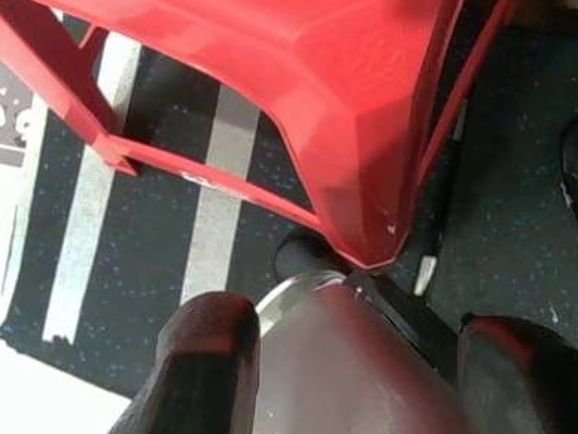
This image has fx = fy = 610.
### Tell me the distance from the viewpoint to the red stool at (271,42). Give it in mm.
244 millimetres.

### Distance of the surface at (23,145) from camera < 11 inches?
No.

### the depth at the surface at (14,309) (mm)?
716 millimetres.

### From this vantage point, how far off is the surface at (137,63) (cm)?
69.8 centimetres.

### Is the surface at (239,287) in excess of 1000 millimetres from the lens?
No.

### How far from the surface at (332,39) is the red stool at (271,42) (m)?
0.024 metres.

